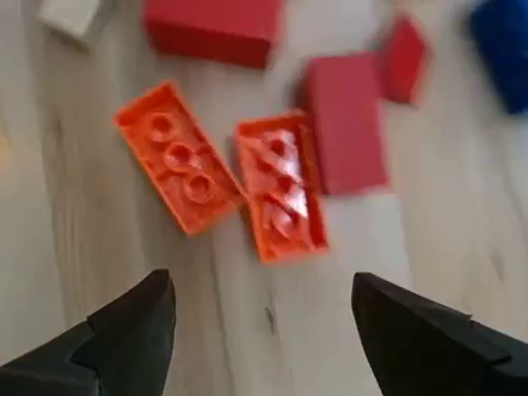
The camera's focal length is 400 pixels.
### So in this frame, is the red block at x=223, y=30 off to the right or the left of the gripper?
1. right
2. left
2

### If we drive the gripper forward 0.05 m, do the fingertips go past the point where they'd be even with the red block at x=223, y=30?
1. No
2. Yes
1

